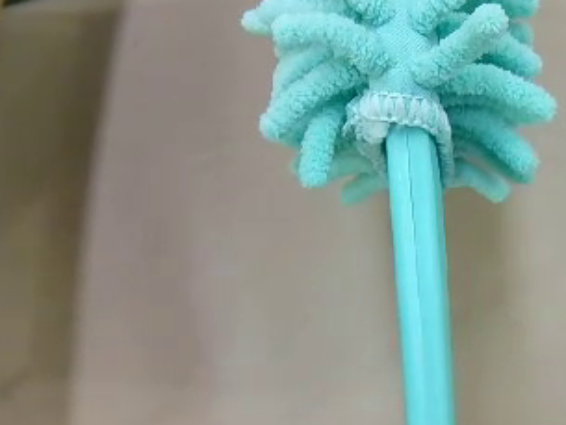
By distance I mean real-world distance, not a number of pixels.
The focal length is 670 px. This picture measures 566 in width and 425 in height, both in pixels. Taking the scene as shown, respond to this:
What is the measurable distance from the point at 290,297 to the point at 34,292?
182 mm

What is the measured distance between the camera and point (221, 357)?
394 millimetres

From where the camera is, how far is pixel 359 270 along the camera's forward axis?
390 mm

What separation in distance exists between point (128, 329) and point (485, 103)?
1.079ft

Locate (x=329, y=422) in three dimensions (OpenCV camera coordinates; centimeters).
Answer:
(2.5, 11.8, 36.7)

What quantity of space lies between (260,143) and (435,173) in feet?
1.03

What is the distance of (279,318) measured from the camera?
0.39m

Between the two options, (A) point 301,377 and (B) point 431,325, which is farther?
(A) point 301,377

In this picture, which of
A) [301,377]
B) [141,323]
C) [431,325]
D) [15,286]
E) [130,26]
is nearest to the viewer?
[431,325]

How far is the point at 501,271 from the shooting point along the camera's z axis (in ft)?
1.21

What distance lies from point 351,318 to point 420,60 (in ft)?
0.90

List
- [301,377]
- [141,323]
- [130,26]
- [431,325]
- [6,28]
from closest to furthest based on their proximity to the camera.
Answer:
[431,325], [301,377], [141,323], [130,26], [6,28]

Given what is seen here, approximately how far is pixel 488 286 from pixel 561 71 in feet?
0.49

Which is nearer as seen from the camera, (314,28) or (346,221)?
(314,28)

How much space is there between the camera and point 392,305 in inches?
14.89

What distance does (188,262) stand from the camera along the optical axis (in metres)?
0.42

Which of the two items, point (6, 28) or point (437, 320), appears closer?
point (437, 320)

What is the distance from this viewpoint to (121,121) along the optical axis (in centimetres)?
46.3

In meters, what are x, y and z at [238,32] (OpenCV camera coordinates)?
(-0.033, -0.126, 0.462)

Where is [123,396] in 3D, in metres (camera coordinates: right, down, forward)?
(-0.102, 0.111, 0.402)

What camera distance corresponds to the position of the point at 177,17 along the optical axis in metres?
0.48

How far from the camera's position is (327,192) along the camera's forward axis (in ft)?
1.34

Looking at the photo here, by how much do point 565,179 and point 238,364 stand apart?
223 mm
